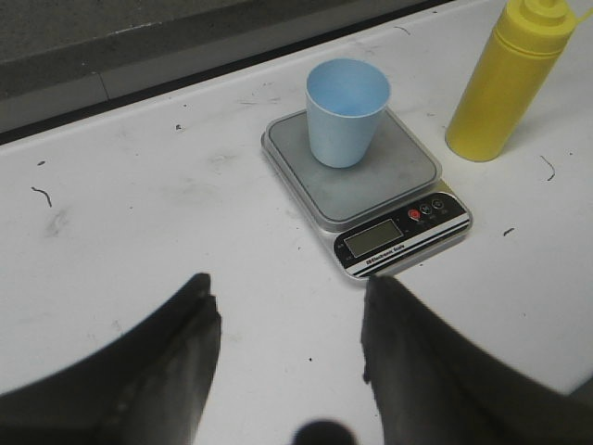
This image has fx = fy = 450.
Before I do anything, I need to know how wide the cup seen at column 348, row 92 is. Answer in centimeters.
The cup seen at column 348, row 92: about 6 cm.
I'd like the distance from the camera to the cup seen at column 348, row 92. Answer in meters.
Close to 0.43 m.
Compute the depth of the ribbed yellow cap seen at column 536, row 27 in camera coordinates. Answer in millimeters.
I'd estimate 384 mm.
